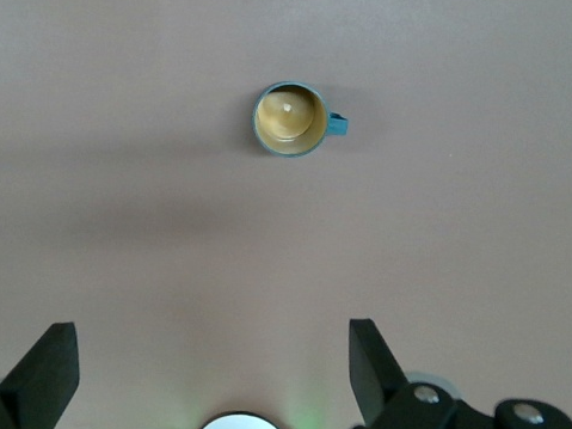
### With a tolerance of 4 cm, is the gripper pointed at the cup?
no

### Find the distance between the small handle and the camera.
Roughly 55.5 cm from the viewpoint.

### on the wrist cam picture how far up or down is the small handle from where the fingers aim
Around 5.8 cm up, I think.

### Compute the lateral displacement of the small handle from the center of the fingertips.
Probably 12.8 cm right.

### What is the forward (approach-axis) distance from the jaw tips to the cup?
43.2 cm forward.

